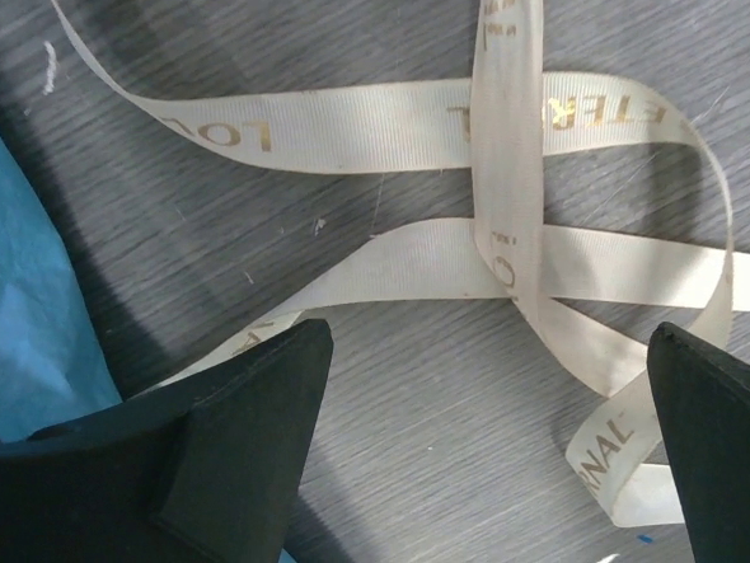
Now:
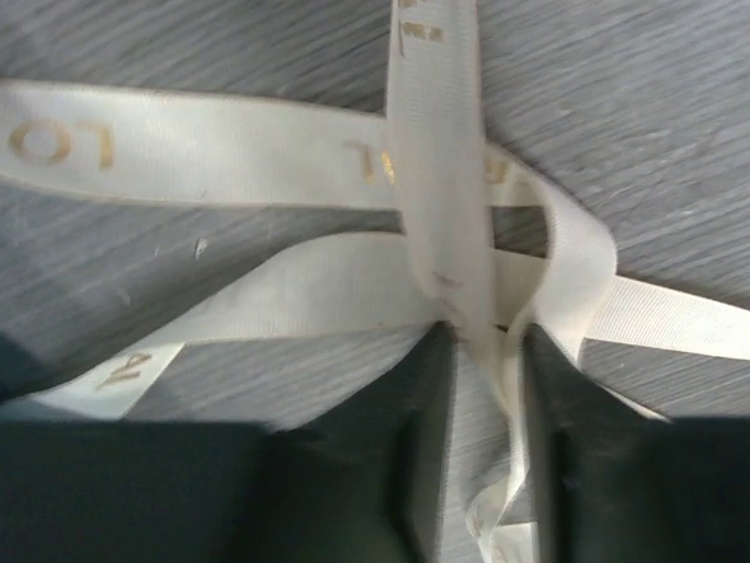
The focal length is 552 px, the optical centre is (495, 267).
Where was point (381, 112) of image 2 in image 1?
[470, 99]
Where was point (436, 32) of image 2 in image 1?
[512, 29]
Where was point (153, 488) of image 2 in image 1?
on the gripper
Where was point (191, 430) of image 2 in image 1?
on the gripper
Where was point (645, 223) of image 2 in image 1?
[676, 182]
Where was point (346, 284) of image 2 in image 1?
[437, 252]
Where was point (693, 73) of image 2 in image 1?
[700, 54]
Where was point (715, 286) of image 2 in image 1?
[739, 238]
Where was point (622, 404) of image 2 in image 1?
on the gripper
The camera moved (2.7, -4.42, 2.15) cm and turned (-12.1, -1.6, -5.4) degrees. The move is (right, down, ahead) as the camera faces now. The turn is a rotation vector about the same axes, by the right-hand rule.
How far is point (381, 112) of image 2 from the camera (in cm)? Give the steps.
In image 1: (470, 99)
Lens distortion: small
Without the rotation = (470, 99) rotated by (12.1, 1.6, 5.4) degrees = (507, -40)
Parallax in y = -40 - 112 = -152 px
Pixels from centre = -40 - 267 = -307 px
Depth = (focal length · move down - pixels from centre · move ahead) / parallax = (552 · (-4.42) - (-307) · 2.15) / (-152) = (-2439.84 - (-660.05)) / (-152) = -1779.79 / (-152) = 11.7 cm
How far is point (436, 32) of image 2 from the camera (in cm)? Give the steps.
In image 1: (512, 29)
Lens distortion: small
Without the rotation = (512, 29) rotated by (12.1, 1.6, 5.4) degrees = (562, -122)
Parallax in y = -122 - 32 = -154 px
Pixels from centre = -122 - 267 = -389 px
Depth = (focal length · move down - pixels from centre · move ahead) / parallax = (552 · (-4.42) - (-389) · 2.15) / (-154) = (-2439.84 - (-836.35)) / (-154) = -1603.49 / (-154) = 10.4 cm
